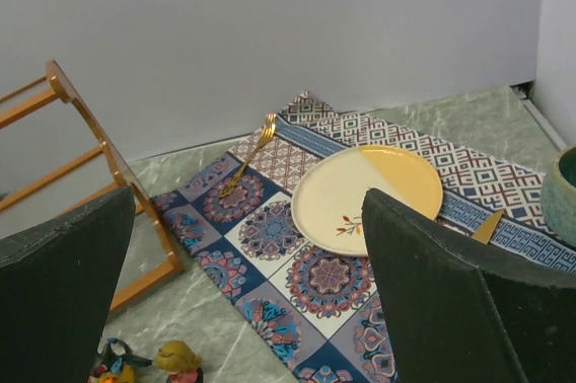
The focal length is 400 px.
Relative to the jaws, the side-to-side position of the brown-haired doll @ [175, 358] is 8.4 cm left.
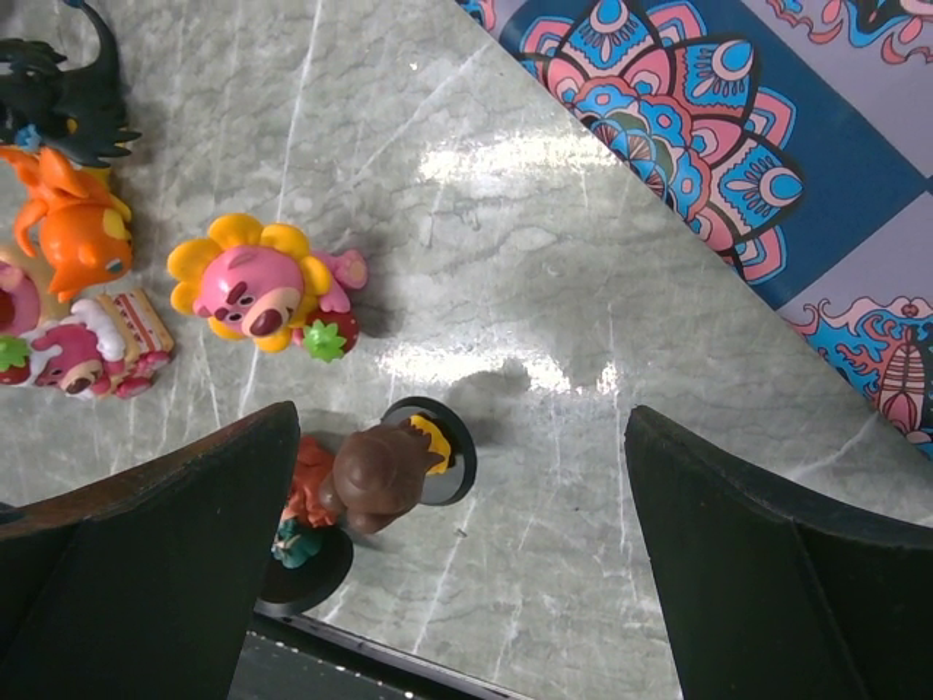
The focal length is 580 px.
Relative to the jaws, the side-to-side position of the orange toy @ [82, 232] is 18.0 cm left.
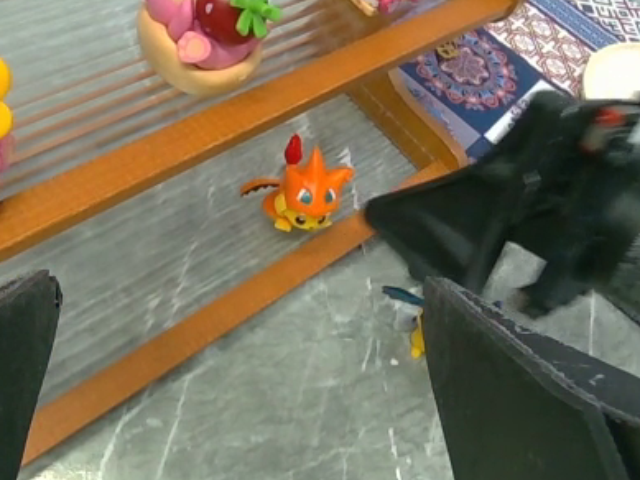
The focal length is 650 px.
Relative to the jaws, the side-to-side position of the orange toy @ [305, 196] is 2.7 cm right.
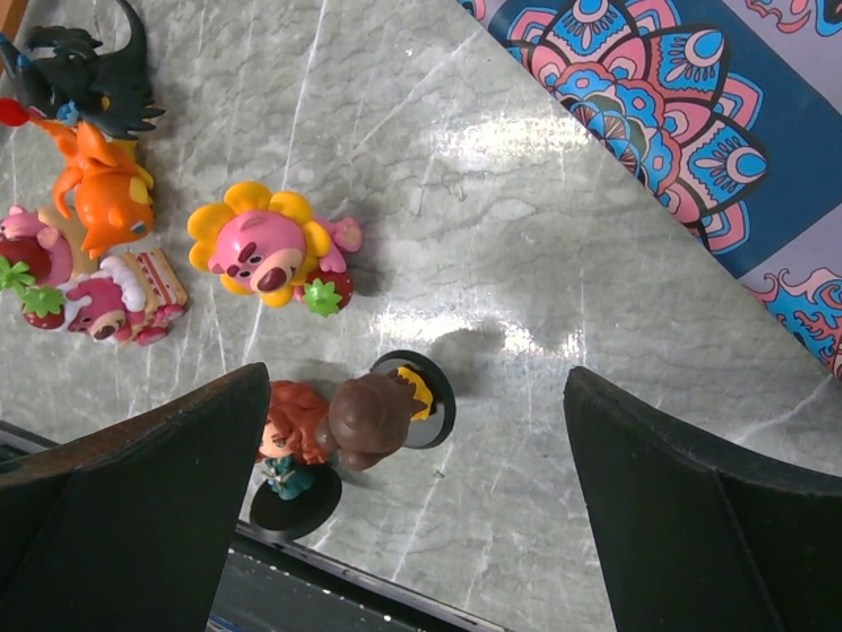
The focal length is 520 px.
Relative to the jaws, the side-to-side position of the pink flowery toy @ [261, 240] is 6.0 cm left.
